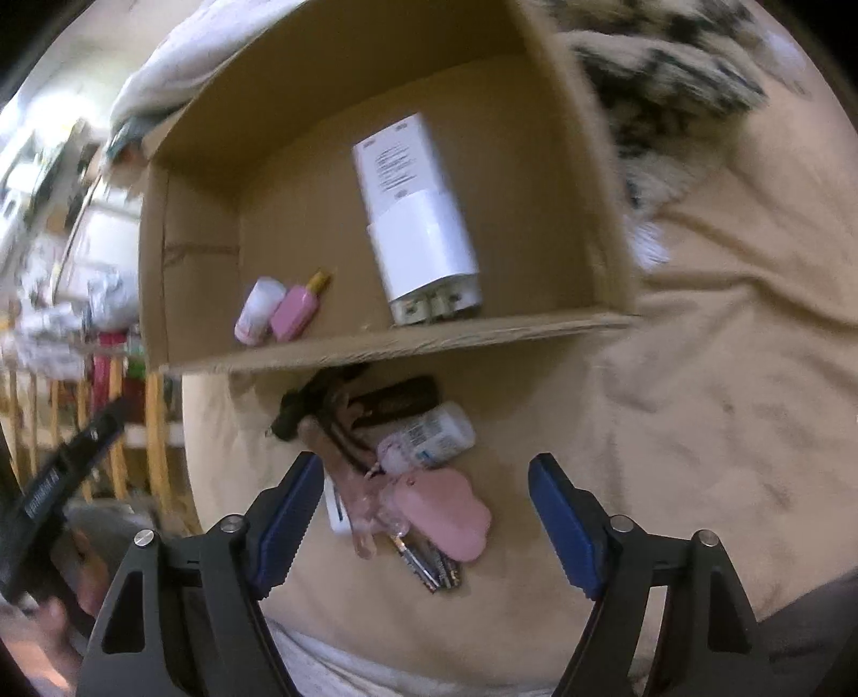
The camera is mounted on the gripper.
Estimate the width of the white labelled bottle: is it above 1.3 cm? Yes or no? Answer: Yes
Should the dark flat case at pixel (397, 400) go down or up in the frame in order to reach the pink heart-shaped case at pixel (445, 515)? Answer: Down
